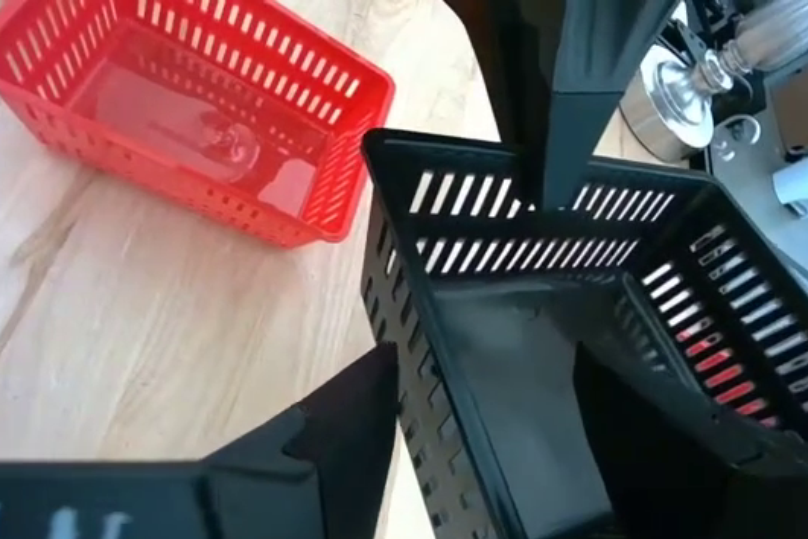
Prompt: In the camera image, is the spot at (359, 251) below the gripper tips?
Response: No

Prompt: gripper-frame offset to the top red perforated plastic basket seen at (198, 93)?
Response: 14.4 cm left; 5.7 cm up; 19.7 cm forward

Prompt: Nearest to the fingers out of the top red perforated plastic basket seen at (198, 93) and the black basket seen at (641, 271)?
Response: The black basket

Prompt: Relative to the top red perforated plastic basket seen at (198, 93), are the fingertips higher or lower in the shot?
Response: Lower

